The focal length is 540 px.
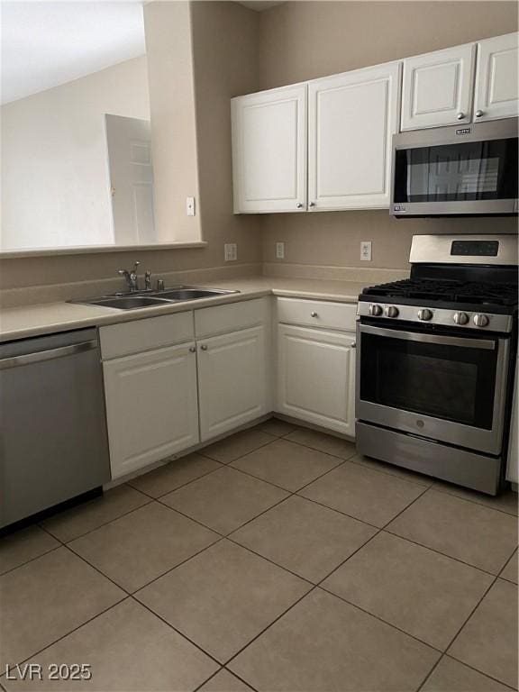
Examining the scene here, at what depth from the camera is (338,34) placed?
314 centimetres

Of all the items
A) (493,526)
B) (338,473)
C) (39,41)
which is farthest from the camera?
(39,41)

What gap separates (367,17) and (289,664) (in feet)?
10.4

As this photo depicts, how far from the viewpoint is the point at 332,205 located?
300cm

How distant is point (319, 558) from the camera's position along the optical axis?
6.57ft

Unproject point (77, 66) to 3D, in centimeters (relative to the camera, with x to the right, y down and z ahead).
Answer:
(-163, -250, 480)

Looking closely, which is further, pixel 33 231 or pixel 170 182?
pixel 33 231

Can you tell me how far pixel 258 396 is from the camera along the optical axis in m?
3.14

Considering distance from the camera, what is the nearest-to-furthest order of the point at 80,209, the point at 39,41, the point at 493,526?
the point at 493,526 → the point at 39,41 → the point at 80,209

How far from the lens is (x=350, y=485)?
253 cm

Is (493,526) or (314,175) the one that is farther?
(314,175)

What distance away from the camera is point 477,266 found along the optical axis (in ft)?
8.74

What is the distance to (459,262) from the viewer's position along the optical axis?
2713 millimetres

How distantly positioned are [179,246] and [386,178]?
1.28 m

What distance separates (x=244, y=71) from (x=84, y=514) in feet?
9.31

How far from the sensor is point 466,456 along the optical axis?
2385 millimetres

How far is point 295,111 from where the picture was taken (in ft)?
9.99

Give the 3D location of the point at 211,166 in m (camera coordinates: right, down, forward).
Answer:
(-0.30, -1.13, 3.36)

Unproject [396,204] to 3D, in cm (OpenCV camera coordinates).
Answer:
(68, -70, 266)

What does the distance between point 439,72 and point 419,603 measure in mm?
2242

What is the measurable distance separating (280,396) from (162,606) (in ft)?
5.22

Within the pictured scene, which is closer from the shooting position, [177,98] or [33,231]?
[177,98]

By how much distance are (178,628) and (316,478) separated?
3.58 ft
